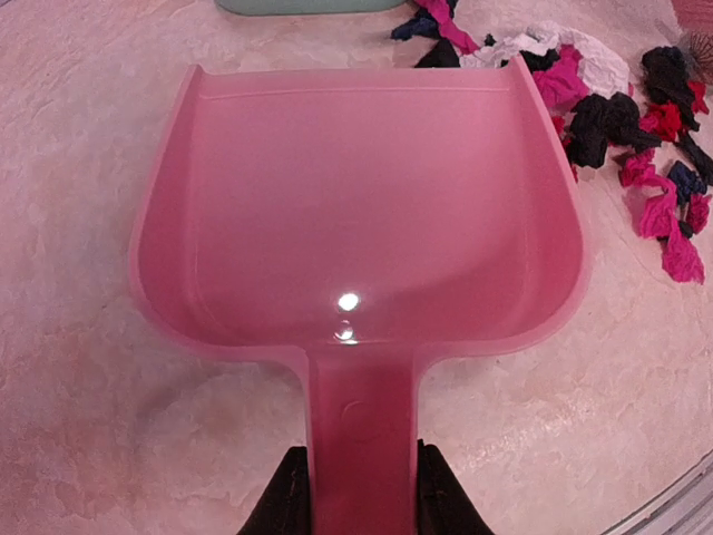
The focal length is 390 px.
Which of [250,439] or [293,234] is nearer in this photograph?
[293,234]

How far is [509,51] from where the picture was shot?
0.742 ft

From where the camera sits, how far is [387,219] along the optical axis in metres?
0.130

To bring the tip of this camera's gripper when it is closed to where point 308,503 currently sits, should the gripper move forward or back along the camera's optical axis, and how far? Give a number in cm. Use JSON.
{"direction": "back", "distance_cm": 1.9}

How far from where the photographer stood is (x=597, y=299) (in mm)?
231

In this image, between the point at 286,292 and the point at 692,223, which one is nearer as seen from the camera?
the point at 286,292

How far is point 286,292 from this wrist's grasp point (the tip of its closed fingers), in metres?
0.057

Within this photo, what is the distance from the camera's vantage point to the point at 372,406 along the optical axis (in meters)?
0.078

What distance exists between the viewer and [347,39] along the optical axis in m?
0.264

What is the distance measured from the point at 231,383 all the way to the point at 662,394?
0.298 m

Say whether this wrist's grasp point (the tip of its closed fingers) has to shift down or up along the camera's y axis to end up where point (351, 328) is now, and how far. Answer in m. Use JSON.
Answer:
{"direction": "up", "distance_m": 0.032}

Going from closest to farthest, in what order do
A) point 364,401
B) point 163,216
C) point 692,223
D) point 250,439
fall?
point 364,401
point 163,216
point 250,439
point 692,223

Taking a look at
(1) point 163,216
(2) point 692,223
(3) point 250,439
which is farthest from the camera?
(2) point 692,223

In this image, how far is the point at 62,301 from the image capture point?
0.215m

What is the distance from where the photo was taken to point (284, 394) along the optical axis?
8.33 inches

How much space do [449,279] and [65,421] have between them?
0.843 ft

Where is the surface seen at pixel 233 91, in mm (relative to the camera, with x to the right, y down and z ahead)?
(-51, -72, 145)

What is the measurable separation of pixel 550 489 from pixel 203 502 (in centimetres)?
21.7

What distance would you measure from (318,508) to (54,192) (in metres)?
0.291

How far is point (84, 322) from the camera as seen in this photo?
0.699 feet

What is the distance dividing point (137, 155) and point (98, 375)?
0.150 meters

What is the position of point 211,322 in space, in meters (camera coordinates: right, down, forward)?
(-0.048, 0.018, 0.121)

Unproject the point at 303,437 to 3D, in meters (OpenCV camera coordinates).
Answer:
(-0.030, 0.095, 0.207)

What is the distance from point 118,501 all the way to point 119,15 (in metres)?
0.401

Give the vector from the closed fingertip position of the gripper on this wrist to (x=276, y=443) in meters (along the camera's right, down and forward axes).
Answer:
(-0.047, 0.048, 0.111)

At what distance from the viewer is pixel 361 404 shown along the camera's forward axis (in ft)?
0.256

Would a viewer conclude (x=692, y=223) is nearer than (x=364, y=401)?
No
